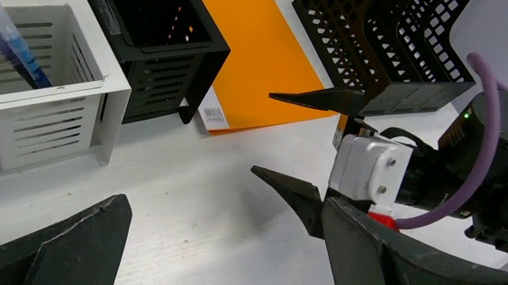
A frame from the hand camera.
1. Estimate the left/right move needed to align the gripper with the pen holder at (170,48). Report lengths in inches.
left by 2.1 in
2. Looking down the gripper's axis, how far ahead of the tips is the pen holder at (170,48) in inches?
7.2 in
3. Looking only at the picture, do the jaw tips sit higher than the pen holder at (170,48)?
no
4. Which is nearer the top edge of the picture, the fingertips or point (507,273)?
the fingertips
